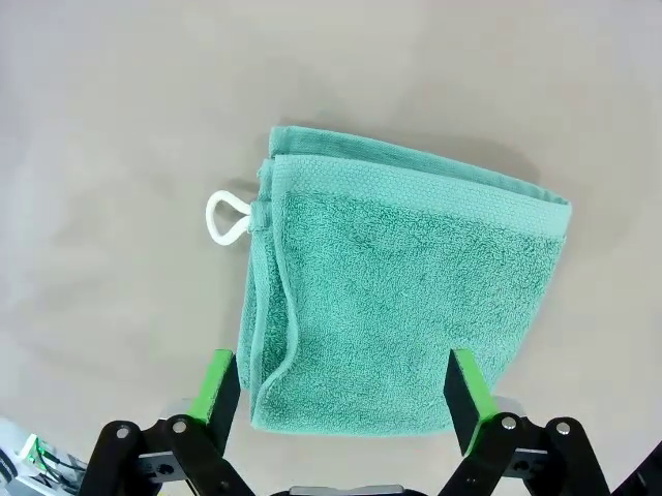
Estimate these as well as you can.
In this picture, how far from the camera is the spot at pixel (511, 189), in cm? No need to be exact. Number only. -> 18
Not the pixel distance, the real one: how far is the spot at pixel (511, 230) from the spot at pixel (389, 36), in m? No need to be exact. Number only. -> 0.12
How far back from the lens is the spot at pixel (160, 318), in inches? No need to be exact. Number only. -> 9
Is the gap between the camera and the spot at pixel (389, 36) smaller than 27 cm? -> yep
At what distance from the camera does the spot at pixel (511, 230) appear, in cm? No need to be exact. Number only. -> 18
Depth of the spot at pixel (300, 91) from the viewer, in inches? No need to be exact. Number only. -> 7
